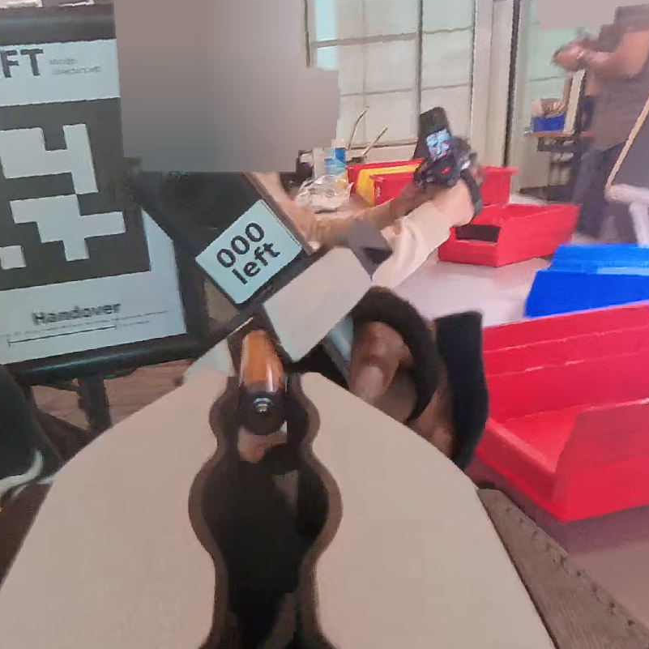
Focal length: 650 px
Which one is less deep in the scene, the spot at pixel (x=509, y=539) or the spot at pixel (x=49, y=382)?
spot at pixel (x=509, y=539)
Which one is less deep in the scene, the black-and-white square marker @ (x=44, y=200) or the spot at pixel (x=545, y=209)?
black-and-white square marker @ (x=44, y=200)
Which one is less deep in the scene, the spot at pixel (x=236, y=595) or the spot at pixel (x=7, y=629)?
spot at pixel (x=7, y=629)
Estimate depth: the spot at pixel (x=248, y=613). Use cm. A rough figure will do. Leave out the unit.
39
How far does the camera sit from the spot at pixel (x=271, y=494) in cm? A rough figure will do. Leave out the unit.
35
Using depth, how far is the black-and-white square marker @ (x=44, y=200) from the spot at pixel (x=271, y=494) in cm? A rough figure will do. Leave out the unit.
38
